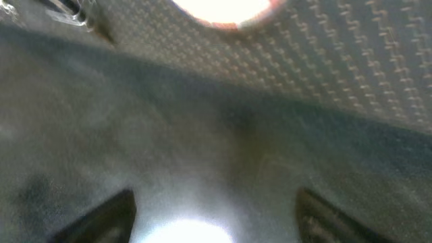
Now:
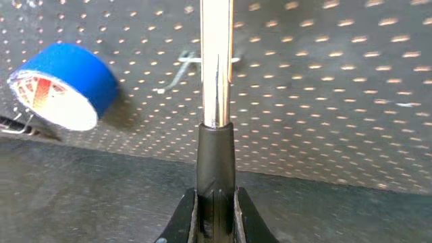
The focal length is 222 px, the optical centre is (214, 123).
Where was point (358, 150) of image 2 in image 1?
out of view
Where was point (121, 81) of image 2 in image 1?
out of view
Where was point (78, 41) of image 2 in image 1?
out of view
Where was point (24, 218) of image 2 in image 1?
[82, 137]
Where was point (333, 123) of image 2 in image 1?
out of view
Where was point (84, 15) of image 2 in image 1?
out of view
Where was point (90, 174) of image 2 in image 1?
[160, 96]
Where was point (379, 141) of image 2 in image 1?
out of view
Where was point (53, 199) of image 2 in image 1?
[115, 120]
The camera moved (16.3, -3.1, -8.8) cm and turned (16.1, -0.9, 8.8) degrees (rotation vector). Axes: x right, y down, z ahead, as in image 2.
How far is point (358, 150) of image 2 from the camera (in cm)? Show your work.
In image 1: out of view, so can't triangulate
Depth by eye ≈ 26.3 cm
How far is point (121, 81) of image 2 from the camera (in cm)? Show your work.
In image 1: out of view, so can't triangulate
Depth by eye ≈ 26.1 cm
